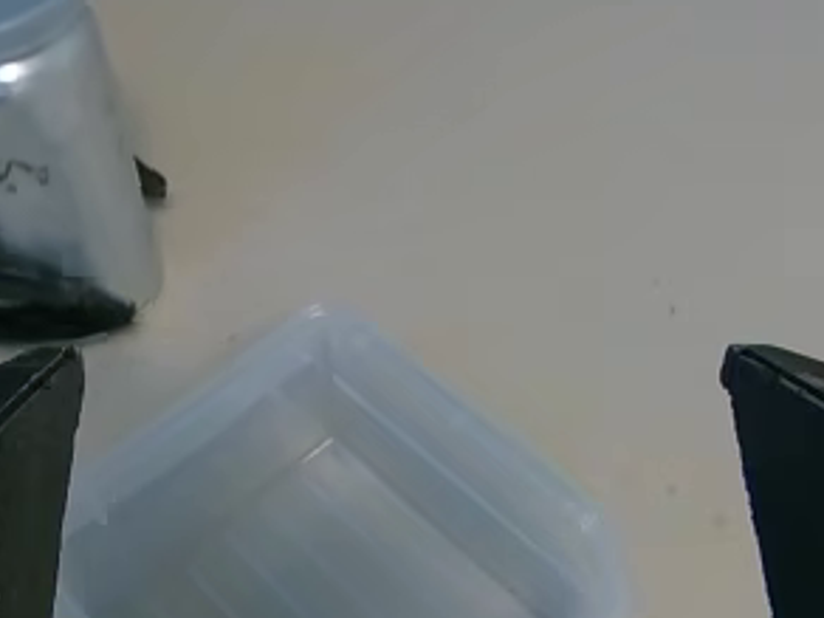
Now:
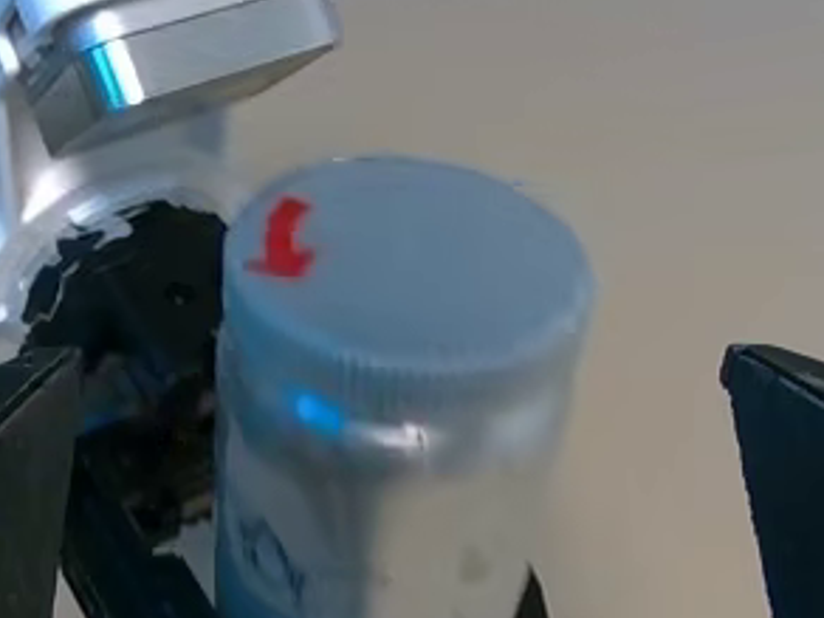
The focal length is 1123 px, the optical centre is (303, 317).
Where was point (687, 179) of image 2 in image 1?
out of view
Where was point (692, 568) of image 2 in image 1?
[416, 251]
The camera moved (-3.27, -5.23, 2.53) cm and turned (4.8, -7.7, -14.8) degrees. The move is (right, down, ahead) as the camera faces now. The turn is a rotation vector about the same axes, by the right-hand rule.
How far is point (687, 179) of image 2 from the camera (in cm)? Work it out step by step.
Same point in image 1: out of view, so can't triangulate
Estimated depth: about 50.4 cm
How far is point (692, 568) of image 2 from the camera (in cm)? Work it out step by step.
Same point in image 1: (416, 251)
Lens distortion: small
With the camera's turn undone = (416, 251) rotated by (-4.8, 7.7, 14.8) degrees = (571, 395)
Shift in y = 395 - 568 = -173 px
Pixels from centre = 395 - 317 = 78 px
Depth = (focal length * move down - pixels from centre * move ahead) / shift = (1123 * (-5.23) - 78 * 2.53) / (-173) = (-5873.29 - 197.34) / (-173) = -6070.63 / (-173) = 35.1 cm
